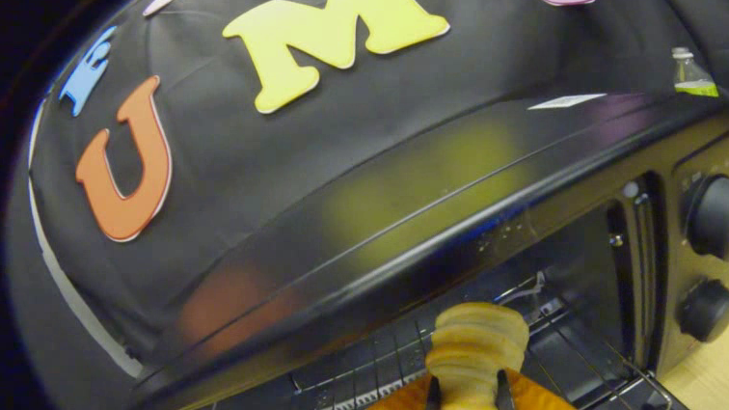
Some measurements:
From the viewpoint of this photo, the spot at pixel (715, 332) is 5.4 centimetres away.
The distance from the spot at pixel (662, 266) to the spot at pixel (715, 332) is 5.8 centimetres.
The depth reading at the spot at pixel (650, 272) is 7.4 centimetres.
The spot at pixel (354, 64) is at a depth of 47.5 centimetres.
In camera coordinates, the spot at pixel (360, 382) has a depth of 21.3 centimetres.
